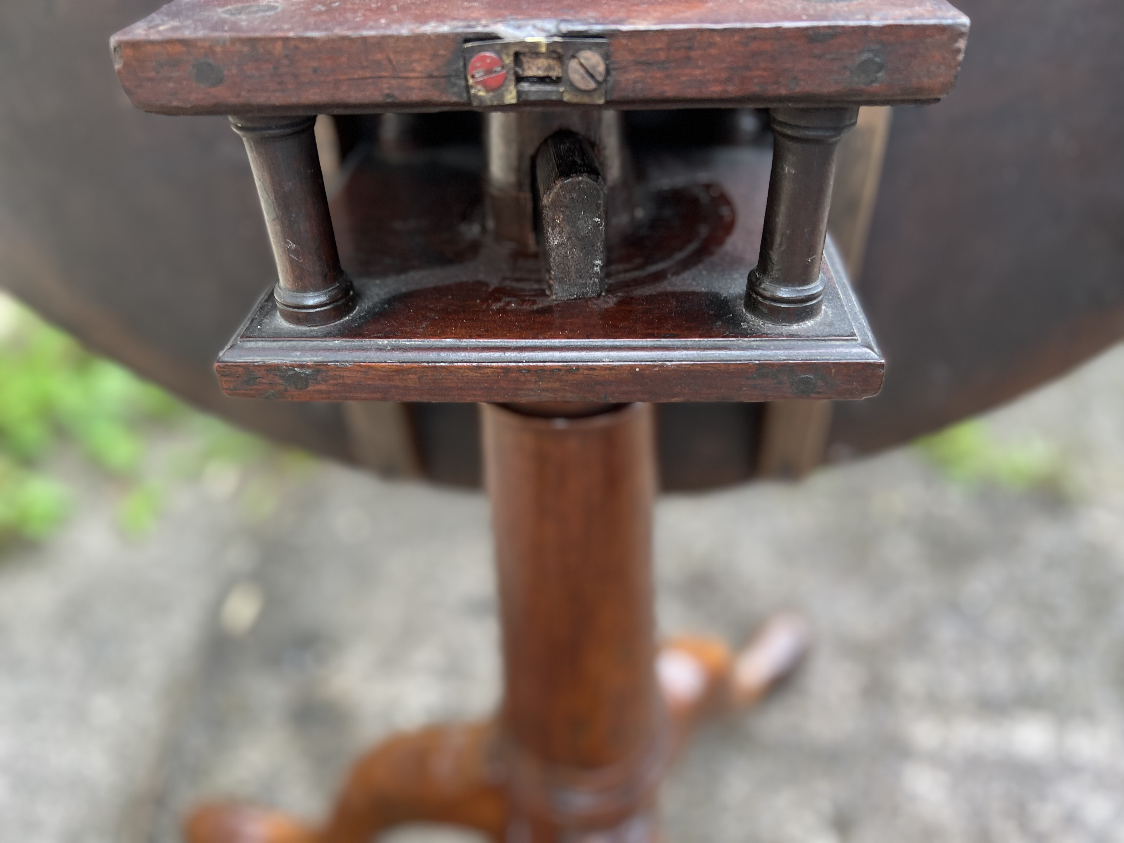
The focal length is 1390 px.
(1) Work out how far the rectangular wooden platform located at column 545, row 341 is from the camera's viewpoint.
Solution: roughly 458 mm
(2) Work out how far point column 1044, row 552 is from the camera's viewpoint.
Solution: roughly 1020 mm
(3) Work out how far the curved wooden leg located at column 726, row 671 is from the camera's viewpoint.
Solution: roughly 885 mm
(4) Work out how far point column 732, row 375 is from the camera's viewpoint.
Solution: roughly 455 mm
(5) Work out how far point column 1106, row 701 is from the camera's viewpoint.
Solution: roughly 894 mm
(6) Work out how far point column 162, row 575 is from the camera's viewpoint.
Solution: roughly 1067 mm
